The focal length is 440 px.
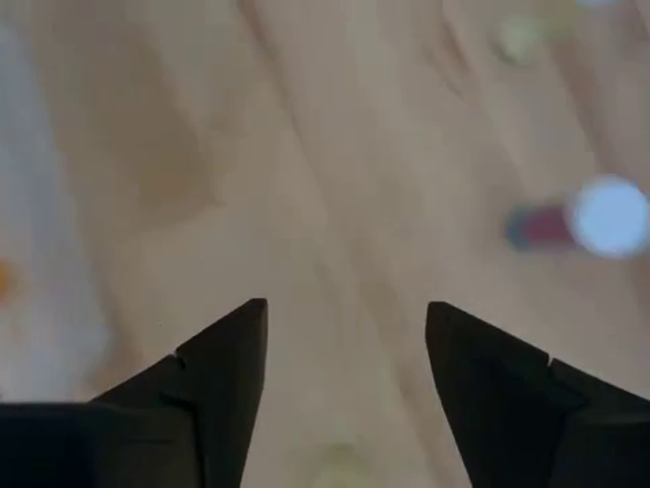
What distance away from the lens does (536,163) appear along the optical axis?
215mm

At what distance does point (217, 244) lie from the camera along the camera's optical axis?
20.6 cm

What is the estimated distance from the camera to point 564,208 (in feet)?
0.549

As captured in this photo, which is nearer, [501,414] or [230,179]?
[501,414]

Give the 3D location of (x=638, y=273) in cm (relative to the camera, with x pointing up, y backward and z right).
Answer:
(-1.4, -21.5, 15.3)

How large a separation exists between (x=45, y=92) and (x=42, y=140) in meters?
0.023

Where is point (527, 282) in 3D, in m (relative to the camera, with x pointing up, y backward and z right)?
(-0.019, -0.212, 0.097)

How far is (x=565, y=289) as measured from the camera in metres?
0.213

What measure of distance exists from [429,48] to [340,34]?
44 millimetres

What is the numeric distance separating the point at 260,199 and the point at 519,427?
0.160 m

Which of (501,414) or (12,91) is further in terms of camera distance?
(12,91)

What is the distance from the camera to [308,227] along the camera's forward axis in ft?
0.682

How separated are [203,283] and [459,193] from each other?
12.9cm

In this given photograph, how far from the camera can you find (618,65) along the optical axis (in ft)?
0.717

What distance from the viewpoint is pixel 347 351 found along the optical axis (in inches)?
8.12

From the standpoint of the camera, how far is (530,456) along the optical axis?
2.61 inches

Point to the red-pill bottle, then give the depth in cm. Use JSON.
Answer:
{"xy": [596, 221], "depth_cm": 15.1}
